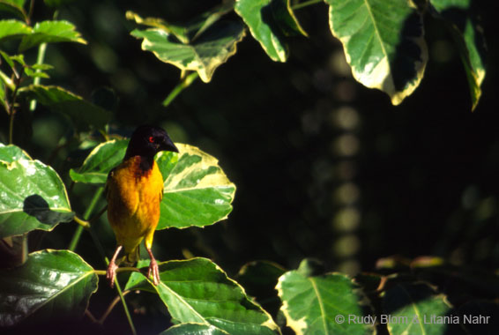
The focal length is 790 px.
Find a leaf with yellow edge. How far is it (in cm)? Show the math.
Position in the image: (196, 48)
Endpoints: (142, 48), (235, 45)
Span in pixels = √((235 − 142)² + (48 − 45)²) = 93 px
Actual span ≈ 7.5 cm
Depth = focal length × actual span ÷ span in pixels = 790 × 7.5 ÷ 93 = 63.7 cm
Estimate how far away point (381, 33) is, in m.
0.627
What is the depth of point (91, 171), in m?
0.621
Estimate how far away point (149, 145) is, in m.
0.613
